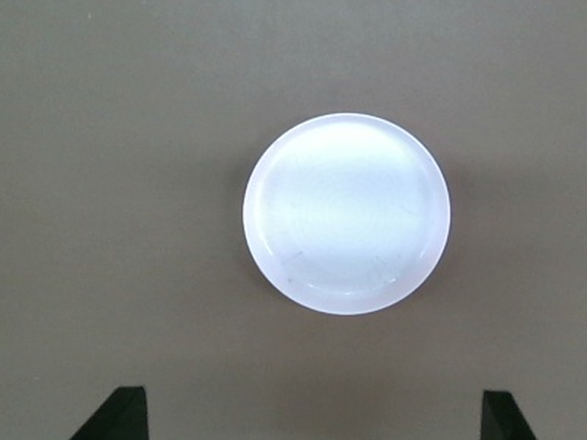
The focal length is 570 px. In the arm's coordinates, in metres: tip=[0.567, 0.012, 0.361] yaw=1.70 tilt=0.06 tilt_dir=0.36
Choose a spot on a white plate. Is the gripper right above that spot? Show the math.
White plate: at (347, 209)
Where the gripper would land: (335, 193)
Error right in the image ≈ 0.011 m
Error up in the image ≈ -0.016 m
Image right, in the arm's axes = (cos(yaw), sin(yaw)) = (cos(1.70), sin(1.70)) = (-0.129, 0.992)
Image up, in the arm's axes = (-sin(yaw), cos(yaw)) = (-0.992, -0.129)
Move = error right × image right + error up × image up = 0.011 × (-0.129, 0.992) + (-0.016) × (-0.992, -0.129) = (0.014, 0.013) m
Target = tip + move = (0.567, 0.012) + (0.014, 0.013) = (0.581, 0.025) m
Length of the move = √(0.014² + 0.013²) = 0.019 m
Lined up (within 0.02 m)? 0.019 < 0.02, so yes
